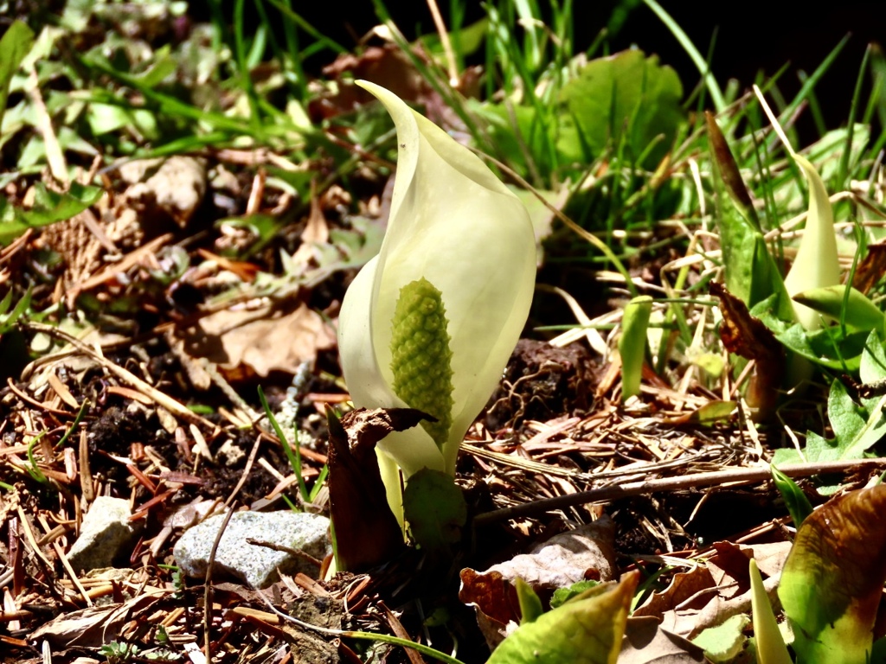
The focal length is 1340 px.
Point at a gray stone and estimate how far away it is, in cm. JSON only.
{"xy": [254, 554], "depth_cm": 38.6}
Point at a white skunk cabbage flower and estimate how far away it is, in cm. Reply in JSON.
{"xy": [438, 294], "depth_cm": 34.3}
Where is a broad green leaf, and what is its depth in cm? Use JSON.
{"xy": [620, 106], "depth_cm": 57.5}
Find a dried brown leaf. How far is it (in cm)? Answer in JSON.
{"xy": [260, 338], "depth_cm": 51.6}
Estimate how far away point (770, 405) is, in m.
0.43
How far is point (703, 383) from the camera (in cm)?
46.6
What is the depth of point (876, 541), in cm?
32.3
